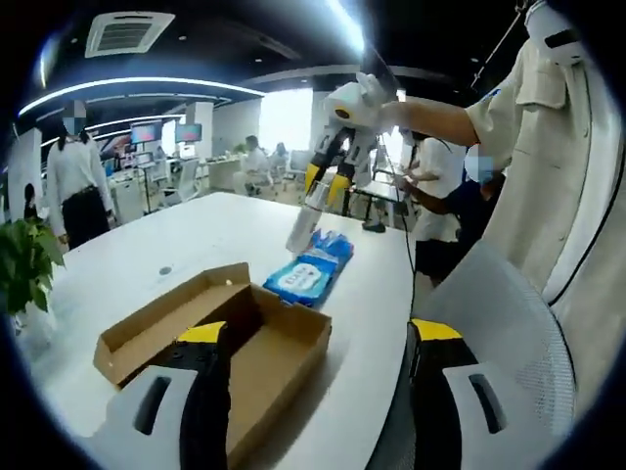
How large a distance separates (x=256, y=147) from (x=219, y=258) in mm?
2971

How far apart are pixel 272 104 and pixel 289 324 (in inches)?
234.12

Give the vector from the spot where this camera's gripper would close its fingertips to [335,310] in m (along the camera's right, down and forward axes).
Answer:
(0.034, 0.112, 0.284)

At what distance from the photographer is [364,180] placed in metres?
1.108

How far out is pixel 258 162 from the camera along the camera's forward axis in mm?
3073

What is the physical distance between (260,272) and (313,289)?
6.42 inches

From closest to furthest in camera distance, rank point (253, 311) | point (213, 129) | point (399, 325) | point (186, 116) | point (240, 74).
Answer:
point (253, 311), point (399, 325), point (240, 74), point (186, 116), point (213, 129)

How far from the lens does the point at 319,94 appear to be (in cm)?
441.3

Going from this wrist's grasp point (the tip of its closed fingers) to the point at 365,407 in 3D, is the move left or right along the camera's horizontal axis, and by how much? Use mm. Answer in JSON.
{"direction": "right", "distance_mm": 69}

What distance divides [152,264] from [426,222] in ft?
4.776

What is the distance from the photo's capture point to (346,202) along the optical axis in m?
1.218

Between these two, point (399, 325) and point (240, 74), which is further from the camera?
point (240, 74)

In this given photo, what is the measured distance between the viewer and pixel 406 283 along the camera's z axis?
506 millimetres

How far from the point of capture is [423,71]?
8.609 feet

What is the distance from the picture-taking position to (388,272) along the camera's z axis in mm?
551

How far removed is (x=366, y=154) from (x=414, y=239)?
0.603 meters

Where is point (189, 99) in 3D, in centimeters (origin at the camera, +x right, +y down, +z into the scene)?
(-390.4, -398.4, 426.5)

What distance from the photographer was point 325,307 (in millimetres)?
415

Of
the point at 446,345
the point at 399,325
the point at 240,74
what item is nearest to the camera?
the point at 446,345

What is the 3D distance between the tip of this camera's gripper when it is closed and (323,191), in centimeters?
21.6

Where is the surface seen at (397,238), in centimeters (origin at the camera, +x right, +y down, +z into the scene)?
(30.4, 2.1, 76.8)

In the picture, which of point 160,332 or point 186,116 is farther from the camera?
point 186,116

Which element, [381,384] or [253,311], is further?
[253,311]

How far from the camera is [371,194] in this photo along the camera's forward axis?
0.981 m

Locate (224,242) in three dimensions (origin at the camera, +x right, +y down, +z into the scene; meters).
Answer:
(-0.316, 0.031, 0.633)

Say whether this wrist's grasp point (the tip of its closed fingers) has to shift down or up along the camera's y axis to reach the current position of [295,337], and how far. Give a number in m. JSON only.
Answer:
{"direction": "down", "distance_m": 0.131}

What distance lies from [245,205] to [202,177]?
3.716 meters
